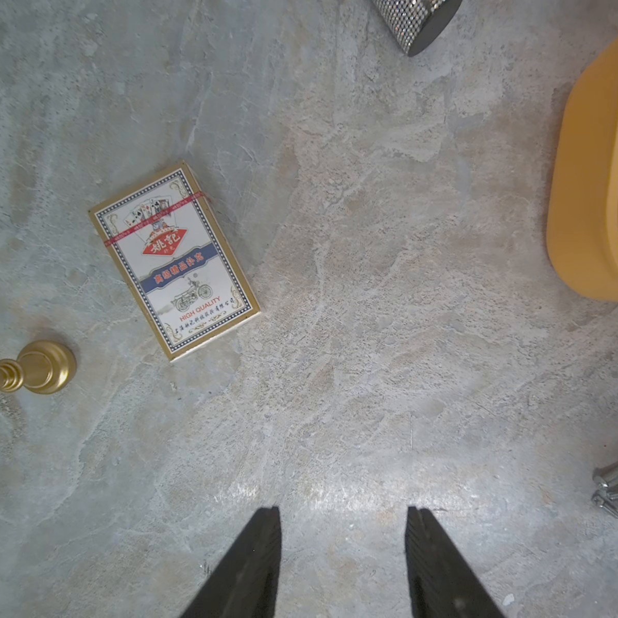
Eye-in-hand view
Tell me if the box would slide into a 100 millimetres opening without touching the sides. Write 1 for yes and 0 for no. 1
